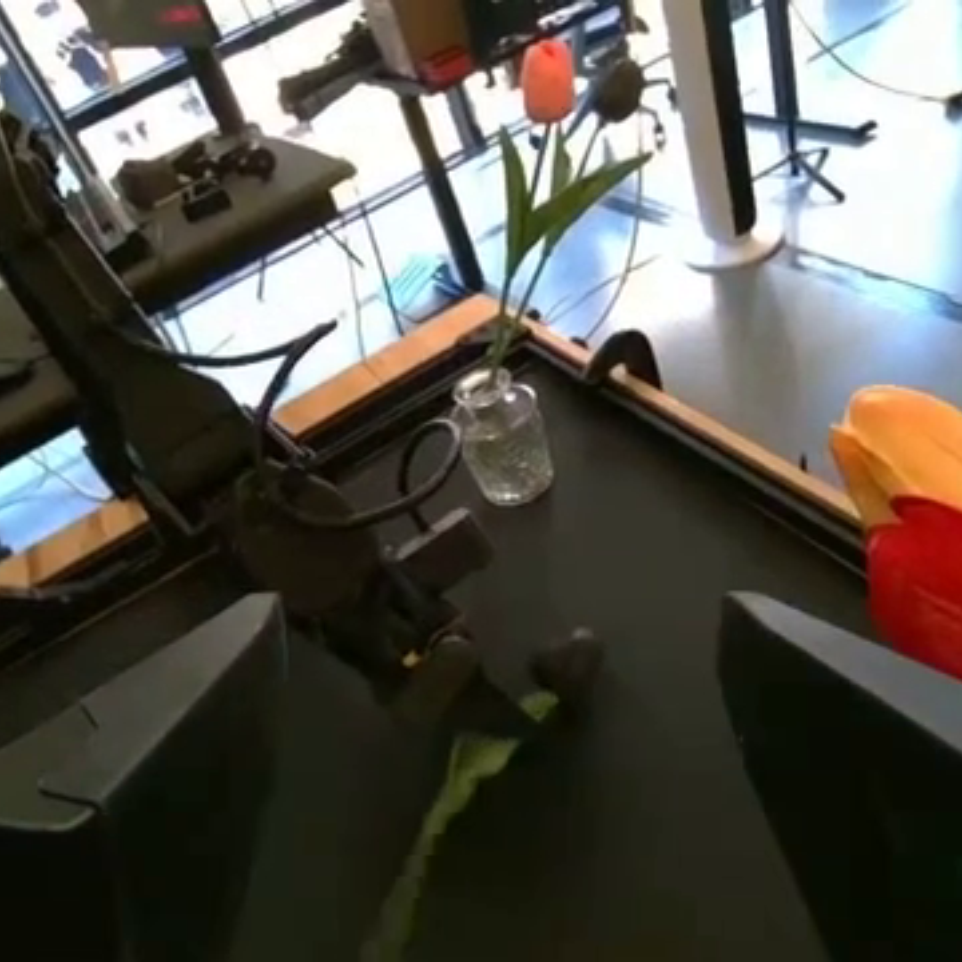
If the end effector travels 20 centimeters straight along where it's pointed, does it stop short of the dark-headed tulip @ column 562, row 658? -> Yes
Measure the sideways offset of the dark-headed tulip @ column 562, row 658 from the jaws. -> 6.3 centimeters right, roughly.
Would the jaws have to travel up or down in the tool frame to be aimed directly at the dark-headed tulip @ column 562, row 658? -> You'd move down.
